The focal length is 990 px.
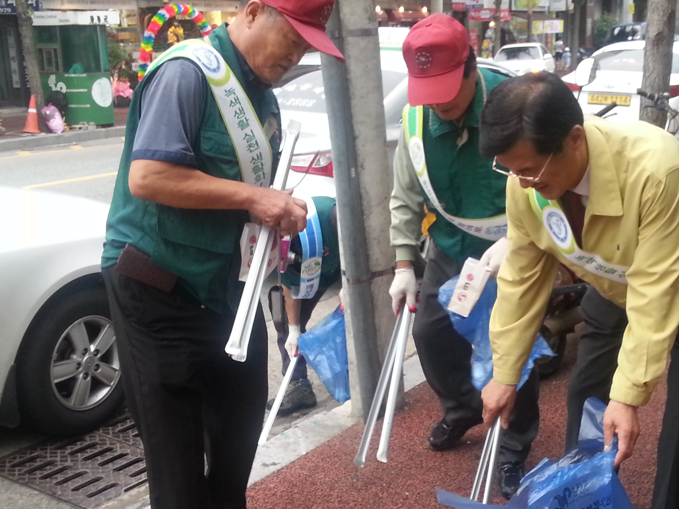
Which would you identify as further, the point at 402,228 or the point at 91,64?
the point at 91,64

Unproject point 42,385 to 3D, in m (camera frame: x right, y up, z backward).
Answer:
(-1.29, -0.58, -4.43)

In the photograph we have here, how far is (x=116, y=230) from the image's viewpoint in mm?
2951

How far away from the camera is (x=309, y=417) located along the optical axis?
4628 millimetres

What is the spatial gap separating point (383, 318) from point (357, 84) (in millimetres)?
1061

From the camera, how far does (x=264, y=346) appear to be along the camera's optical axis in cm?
344

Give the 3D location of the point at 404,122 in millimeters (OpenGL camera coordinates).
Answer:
(241, 484, -3657)

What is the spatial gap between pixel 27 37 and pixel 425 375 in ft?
58.0

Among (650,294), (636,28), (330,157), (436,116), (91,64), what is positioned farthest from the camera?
(636,28)

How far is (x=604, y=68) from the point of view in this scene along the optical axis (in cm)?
1387

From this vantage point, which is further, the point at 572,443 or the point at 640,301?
the point at 572,443

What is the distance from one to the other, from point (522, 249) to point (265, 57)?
0.93 metres

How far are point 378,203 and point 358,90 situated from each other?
0.50 meters

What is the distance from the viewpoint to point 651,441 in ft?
13.3

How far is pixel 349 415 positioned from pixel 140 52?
21387 millimetres

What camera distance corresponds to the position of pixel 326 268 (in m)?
4.57

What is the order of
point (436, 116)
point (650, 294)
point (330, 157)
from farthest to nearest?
point (330, 157)
point (436, 116)
point (650, 294)

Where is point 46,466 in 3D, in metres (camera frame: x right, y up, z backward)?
(-1.29, -0.94, -4.48)

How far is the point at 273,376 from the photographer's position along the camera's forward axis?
18.3ft

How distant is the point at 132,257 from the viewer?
2.87 metres

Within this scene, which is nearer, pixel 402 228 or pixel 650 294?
pixel 650 294

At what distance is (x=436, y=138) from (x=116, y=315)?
1.31 meters

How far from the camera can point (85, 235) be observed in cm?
469
